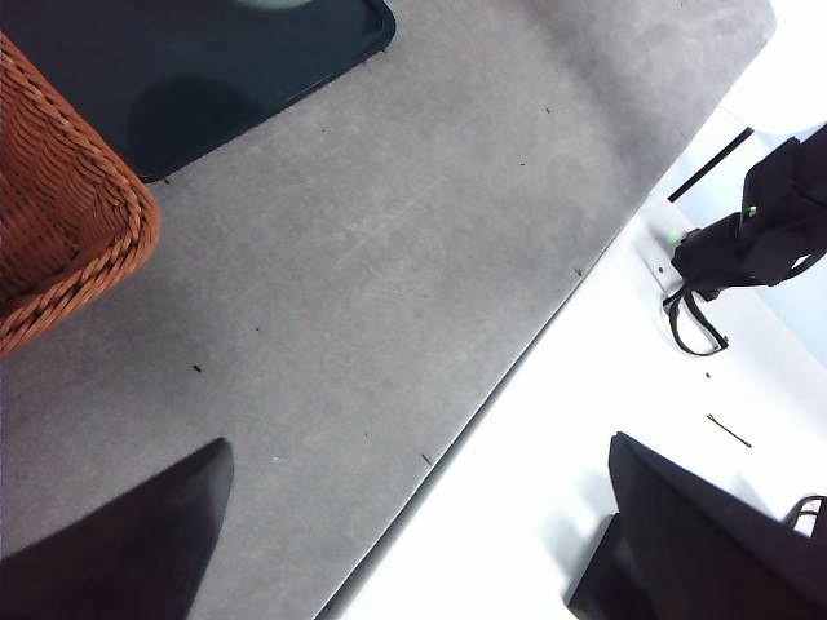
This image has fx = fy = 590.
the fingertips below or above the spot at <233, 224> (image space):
below
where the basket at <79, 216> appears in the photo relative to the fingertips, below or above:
above
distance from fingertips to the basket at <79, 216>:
28.5 centimetres
